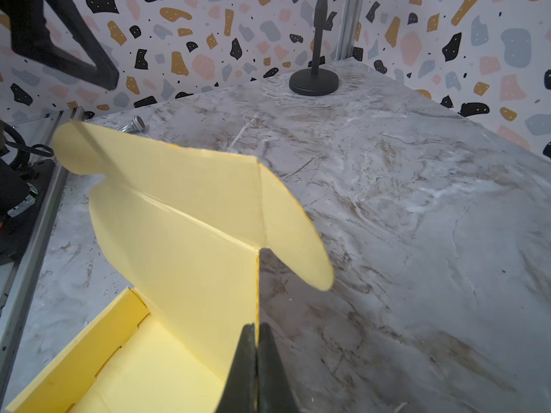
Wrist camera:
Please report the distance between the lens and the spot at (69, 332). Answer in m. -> 0.215
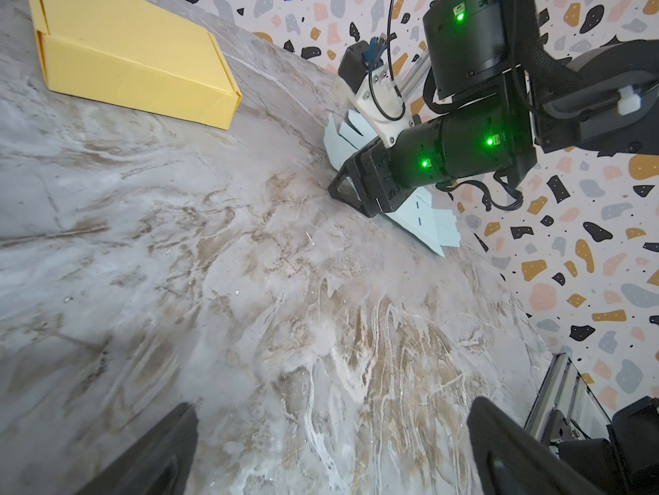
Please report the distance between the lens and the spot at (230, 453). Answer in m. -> 0.172
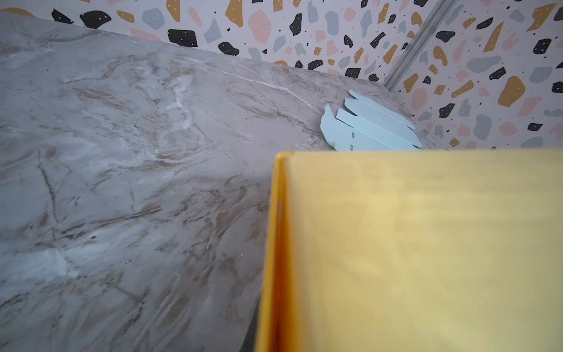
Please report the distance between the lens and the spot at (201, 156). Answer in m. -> 0.271
